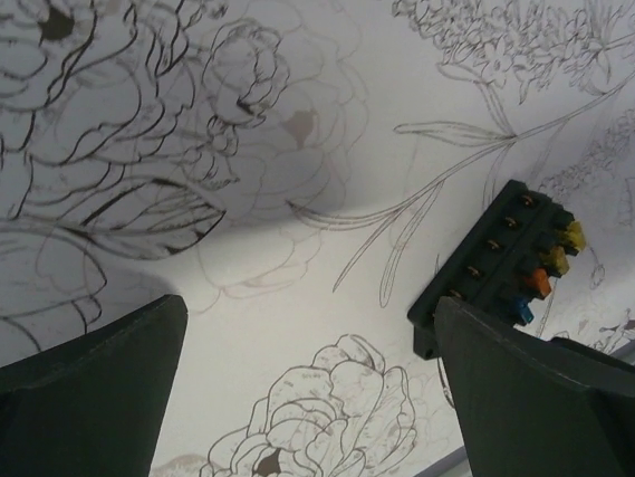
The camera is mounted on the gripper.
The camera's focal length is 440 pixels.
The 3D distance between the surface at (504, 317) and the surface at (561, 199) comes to 99 millimetres.
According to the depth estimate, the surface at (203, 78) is 135 millimetres from the camera.
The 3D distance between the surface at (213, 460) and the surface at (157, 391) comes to 77 millimetres.
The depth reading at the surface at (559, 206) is 219 millimetres.
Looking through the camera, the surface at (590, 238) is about 307 millimetres away.
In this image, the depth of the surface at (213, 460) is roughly 183 millimetres.
